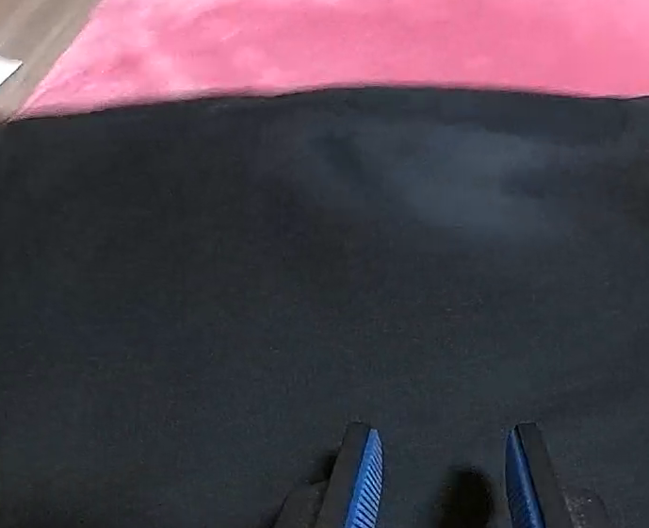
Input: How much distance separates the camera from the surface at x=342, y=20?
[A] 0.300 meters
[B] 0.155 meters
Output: A
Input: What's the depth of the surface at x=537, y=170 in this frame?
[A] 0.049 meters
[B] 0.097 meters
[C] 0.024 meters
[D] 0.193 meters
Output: D
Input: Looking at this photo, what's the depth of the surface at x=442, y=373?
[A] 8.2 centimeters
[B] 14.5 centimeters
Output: B
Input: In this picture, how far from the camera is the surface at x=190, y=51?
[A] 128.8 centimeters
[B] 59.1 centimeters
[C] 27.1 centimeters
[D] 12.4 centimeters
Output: C
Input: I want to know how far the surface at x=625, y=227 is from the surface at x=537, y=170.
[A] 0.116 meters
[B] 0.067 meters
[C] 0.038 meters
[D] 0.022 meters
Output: C
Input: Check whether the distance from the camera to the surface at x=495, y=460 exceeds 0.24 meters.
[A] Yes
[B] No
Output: B
